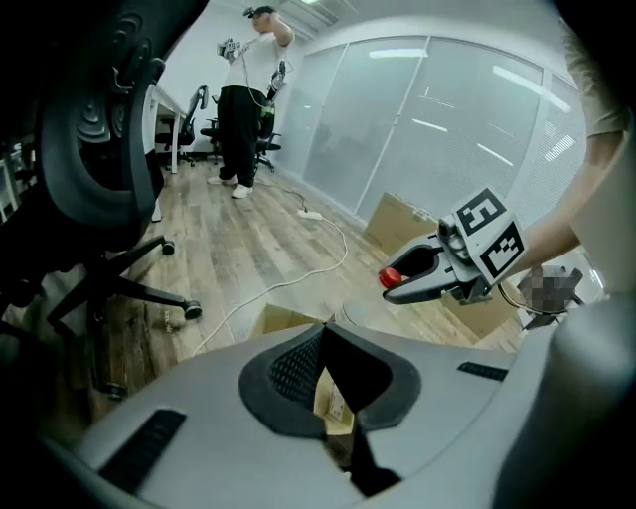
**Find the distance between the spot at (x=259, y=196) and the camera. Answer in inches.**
52.3 inches

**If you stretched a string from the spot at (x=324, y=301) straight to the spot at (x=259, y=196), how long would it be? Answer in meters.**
1.173 meters

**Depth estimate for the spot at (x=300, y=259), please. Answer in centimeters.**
83.5 centimeters

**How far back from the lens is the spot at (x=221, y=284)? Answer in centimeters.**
54.7 centimeters

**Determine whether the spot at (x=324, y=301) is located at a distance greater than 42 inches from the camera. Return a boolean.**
false

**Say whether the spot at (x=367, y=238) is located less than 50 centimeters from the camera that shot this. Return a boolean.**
false

